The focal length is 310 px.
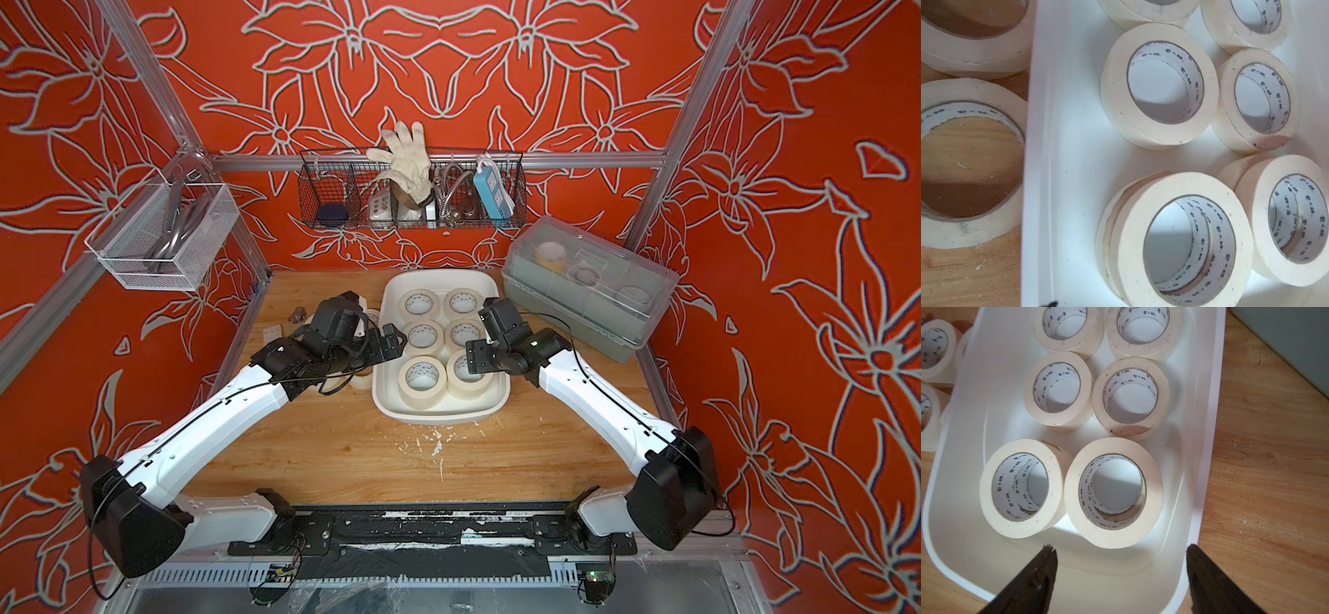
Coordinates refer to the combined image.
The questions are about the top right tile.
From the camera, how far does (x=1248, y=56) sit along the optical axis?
33.0 cm

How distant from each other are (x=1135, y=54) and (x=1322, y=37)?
252 millimetres

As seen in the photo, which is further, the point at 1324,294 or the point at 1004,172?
the point at 1324,294

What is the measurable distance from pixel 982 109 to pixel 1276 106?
0.987 feet

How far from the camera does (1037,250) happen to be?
20.2 centimetres

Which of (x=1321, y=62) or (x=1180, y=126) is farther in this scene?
(x=1321, y=62)

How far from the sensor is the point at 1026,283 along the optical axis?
0.20 metres

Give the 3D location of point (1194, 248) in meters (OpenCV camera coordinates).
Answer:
(0.069, 0.087, 0.301)

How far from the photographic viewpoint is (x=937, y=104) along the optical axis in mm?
258

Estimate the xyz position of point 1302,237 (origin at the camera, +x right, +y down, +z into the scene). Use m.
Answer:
(0.188, 0.084, 0.298)

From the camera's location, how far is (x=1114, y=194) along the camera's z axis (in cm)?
30.6

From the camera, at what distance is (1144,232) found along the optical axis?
0.24 meters

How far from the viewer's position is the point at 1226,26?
335 mm

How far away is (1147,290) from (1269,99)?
25.5 centimetres

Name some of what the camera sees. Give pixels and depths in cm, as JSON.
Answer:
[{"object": "storage box", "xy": [1065, 163], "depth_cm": 30.0}]

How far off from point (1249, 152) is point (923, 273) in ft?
0.97

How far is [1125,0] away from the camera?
30.2 centimetres

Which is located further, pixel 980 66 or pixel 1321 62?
pixel 1321 62
